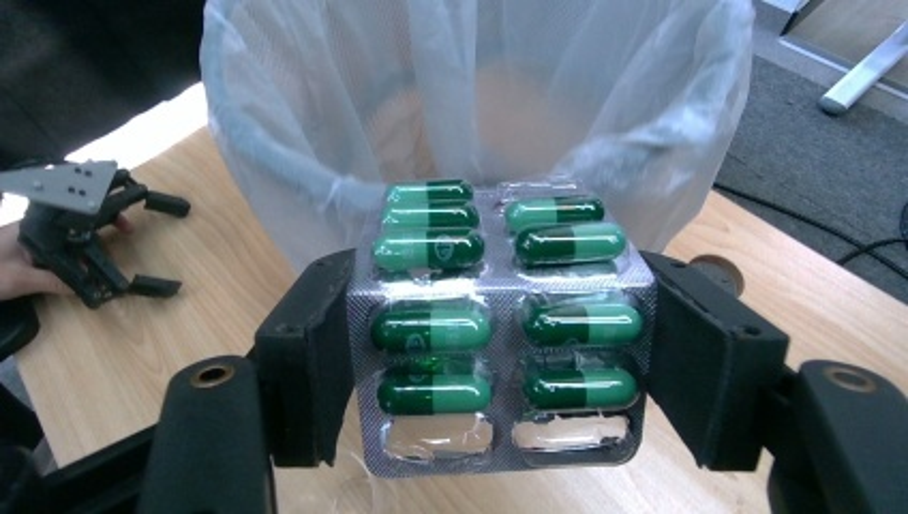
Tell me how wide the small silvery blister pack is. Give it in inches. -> Roughly 2.2 inches.
